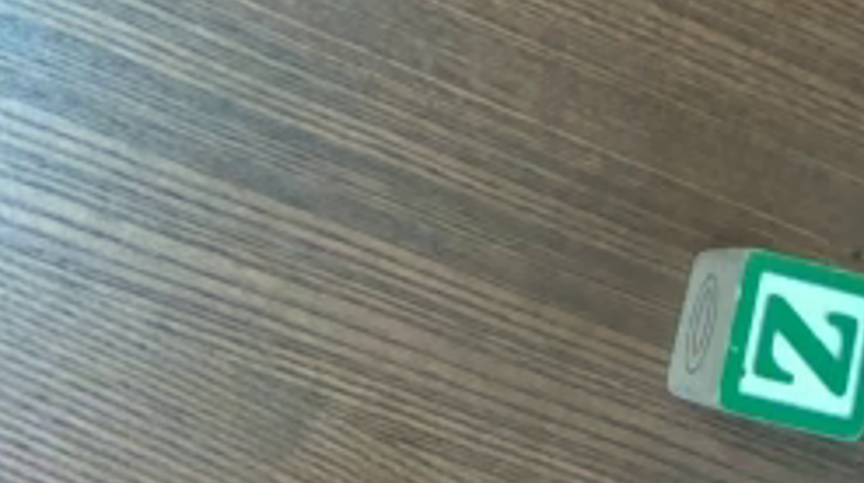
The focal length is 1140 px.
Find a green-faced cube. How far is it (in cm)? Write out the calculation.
Pixel: (778, 341)
Edge pixels: (762, 417), (800, 260)
Apparent size = √((800 - 762)² + (417 - 260)²) = 162 px
True size ≈ 2.9 cm
Depth = focal length · true size / apparent size = 1140 · 2.9 / 162 = 20.4 cm
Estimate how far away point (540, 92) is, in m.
0.241
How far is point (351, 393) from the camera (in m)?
0.223
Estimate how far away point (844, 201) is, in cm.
25.0
